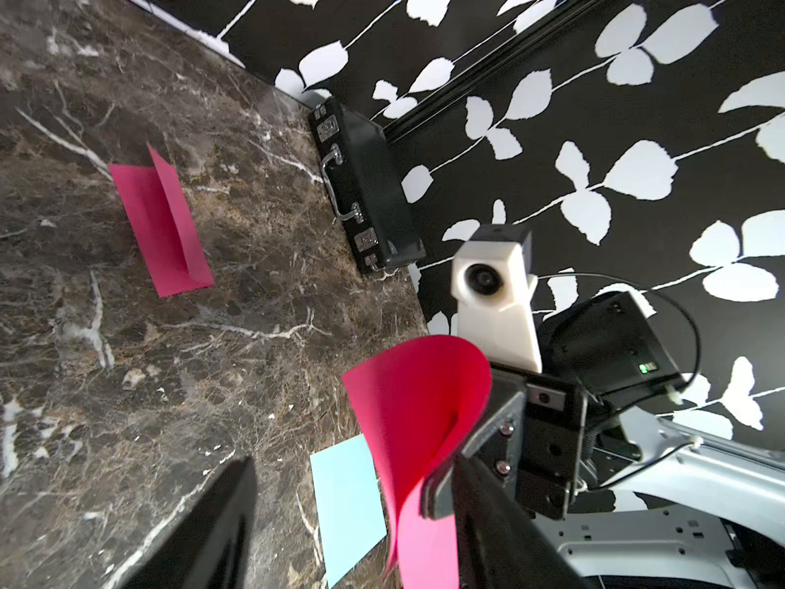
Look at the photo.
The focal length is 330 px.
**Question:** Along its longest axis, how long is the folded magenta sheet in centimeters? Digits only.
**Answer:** 11.7

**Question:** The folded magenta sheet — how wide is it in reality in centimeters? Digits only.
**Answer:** 5.5

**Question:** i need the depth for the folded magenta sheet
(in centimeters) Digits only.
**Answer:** 30.2

